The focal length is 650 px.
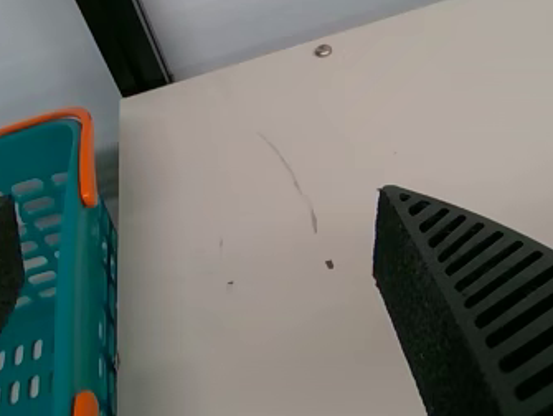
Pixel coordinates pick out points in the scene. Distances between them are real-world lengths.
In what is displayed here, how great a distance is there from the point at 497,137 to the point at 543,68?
0.247 feet

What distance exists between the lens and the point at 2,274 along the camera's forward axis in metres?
0.118

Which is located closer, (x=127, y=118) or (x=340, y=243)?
(x=340, y=243)

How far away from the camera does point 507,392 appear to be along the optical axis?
0.084 meters

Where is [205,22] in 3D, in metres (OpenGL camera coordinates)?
(-0.064, 0.166, -0.573)

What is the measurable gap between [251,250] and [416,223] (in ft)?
0.938

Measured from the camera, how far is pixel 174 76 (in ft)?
1.962

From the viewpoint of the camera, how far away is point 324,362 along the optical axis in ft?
1.108

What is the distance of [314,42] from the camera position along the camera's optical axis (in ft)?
1.774

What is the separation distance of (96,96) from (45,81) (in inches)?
1.89

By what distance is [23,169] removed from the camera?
481mm

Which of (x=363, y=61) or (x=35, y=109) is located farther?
(x=35, y=109)

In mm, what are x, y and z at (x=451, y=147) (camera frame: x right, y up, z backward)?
(112, 39, -421)

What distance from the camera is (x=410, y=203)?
0.125 metres

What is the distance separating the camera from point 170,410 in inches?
13.31

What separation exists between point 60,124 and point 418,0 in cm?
33.7

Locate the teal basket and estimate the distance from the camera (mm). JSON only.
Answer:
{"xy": [88, 322], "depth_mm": 317}

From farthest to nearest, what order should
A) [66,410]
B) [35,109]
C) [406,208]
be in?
[35,109]
[66,410]
[406,208]
